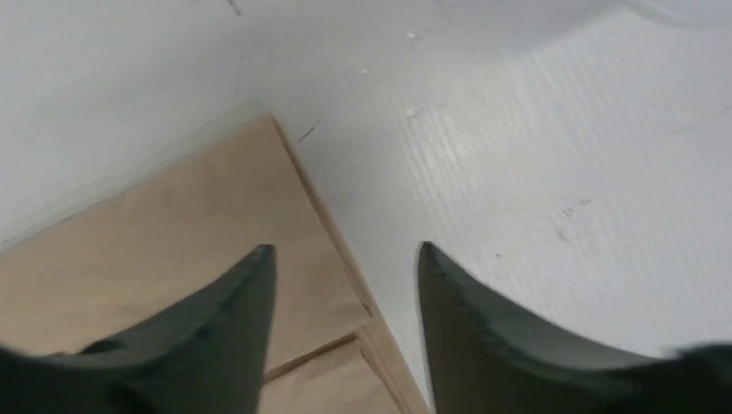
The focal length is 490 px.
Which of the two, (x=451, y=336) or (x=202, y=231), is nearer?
(x=451, y=336)

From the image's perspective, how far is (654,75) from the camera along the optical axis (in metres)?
0.237

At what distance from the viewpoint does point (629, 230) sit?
24.6cm

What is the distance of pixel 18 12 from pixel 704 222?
350 mm

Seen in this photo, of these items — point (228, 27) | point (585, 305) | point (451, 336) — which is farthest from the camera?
point (585, 305)

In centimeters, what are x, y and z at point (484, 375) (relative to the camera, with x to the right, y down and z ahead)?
(1.8, 2.6, 7.5)

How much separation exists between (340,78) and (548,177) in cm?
11.3

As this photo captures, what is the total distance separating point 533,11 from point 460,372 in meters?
0.196

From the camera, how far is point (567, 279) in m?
0.246

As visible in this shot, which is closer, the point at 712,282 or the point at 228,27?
the point at 228,27

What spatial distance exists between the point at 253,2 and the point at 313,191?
9.3cm

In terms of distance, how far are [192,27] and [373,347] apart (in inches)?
7.02

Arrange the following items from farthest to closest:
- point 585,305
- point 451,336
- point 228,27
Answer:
point 585,305 → point 228,27 → point 451,336

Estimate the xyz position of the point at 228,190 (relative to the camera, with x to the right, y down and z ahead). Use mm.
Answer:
(-67, -8, 232)

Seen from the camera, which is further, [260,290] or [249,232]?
[249,232]

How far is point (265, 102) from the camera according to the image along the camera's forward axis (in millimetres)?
227

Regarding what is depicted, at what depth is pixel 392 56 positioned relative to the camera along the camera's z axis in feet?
0.747

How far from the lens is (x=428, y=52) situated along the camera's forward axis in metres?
0.228

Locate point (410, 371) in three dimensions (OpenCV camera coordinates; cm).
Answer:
(2.2, 8.4, 24.8)

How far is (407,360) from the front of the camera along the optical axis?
247mm

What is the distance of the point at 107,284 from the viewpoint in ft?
0.771

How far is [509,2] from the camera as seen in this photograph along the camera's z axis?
228 millimetres

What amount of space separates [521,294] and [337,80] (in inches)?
5.49
